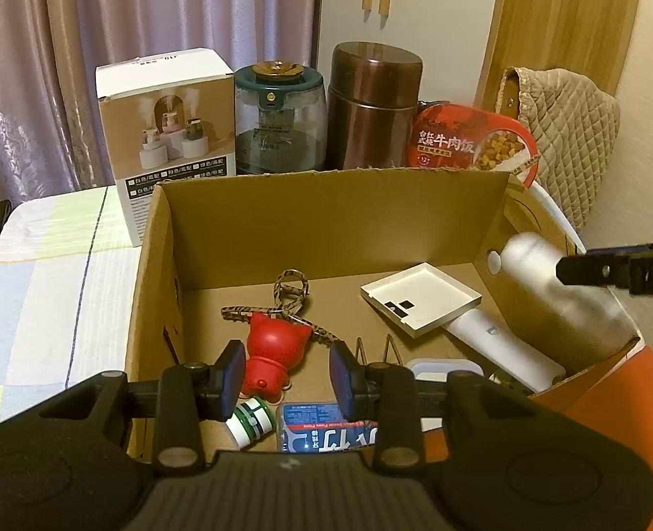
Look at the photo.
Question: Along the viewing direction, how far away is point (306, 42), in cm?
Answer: 113.8 cm

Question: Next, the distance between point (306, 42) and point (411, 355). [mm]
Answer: 1170 mm

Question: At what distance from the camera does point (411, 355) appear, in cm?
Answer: 33.5 cm

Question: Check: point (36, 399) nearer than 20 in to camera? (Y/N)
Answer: Y

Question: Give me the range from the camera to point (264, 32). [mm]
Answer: 1108 mm

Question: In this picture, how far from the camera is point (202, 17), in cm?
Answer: 96.6 cm

